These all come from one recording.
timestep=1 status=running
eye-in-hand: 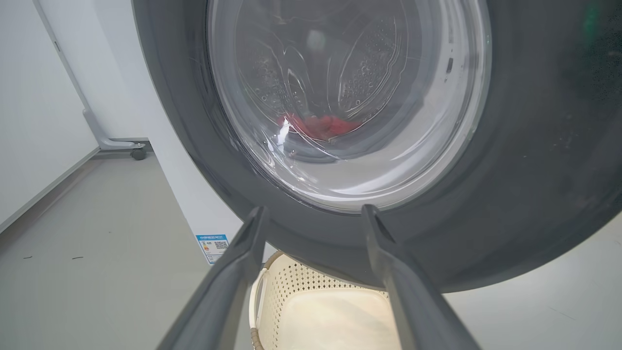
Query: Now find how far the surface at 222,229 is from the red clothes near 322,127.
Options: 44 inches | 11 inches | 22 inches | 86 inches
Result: 11 inches
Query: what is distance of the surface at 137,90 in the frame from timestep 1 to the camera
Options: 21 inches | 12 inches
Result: 12 inches
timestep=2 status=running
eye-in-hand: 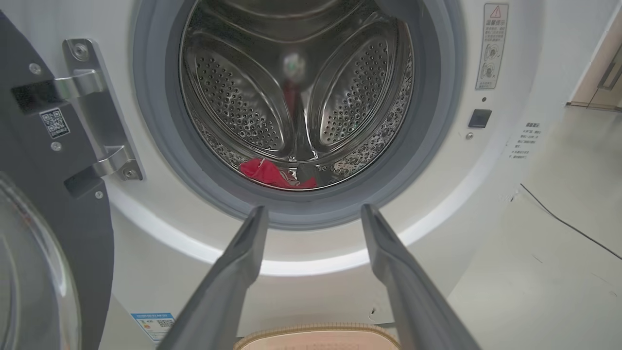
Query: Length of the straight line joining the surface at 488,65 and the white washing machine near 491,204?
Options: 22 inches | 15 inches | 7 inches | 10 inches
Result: 7 inches
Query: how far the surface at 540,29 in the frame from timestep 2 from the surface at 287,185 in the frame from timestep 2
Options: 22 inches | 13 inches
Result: 13 inches
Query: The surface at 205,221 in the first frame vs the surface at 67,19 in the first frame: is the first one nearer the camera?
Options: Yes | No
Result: Yes
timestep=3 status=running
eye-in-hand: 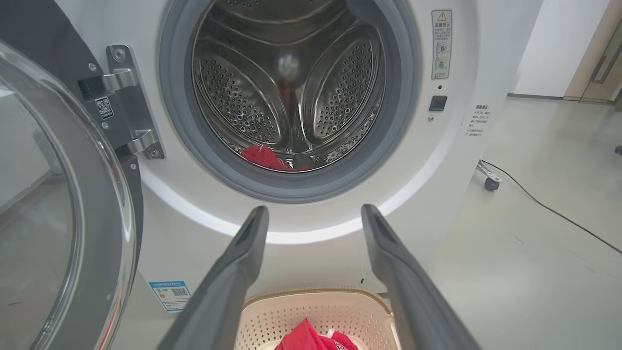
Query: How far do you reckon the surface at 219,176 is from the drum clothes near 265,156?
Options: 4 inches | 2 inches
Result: 4 inches
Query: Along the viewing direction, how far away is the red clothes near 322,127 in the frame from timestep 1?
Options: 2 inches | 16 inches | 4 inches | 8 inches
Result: 16 inches
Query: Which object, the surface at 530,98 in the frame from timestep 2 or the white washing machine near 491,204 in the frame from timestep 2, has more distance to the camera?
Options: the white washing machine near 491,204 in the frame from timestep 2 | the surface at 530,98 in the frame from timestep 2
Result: the white washing machine near 491,204 in the frame from timestep 2
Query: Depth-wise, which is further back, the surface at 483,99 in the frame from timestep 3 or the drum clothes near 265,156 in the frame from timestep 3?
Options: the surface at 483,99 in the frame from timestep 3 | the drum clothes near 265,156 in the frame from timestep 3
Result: the drum clothes near 265,156 in the frame from timestep 3
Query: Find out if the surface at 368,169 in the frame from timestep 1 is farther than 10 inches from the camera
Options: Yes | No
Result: Yes
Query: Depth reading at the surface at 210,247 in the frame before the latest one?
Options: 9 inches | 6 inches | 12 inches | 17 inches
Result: 12 inches
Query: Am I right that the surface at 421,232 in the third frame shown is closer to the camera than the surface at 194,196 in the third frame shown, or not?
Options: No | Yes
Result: No
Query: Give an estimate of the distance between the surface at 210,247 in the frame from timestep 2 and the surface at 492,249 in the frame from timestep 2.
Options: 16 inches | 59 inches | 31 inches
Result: 31 inches
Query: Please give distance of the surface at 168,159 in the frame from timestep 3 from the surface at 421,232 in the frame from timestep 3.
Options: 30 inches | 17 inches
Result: 17 inches
